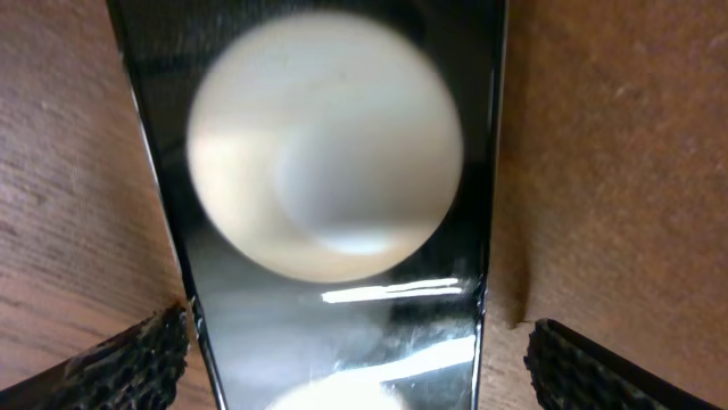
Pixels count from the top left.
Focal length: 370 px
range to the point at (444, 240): 3.5 inches.
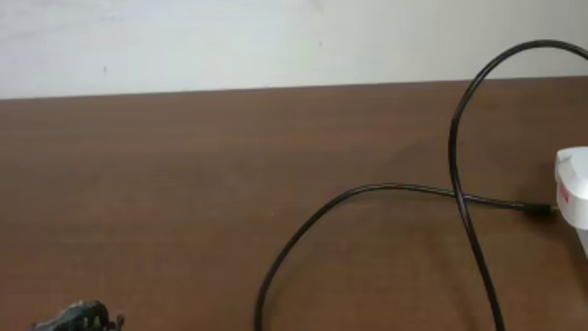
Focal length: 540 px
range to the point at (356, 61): 24.0 inches.
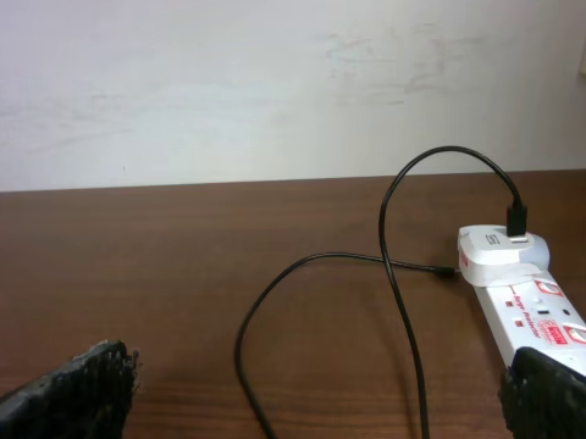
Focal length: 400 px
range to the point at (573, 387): 2.7 inches.
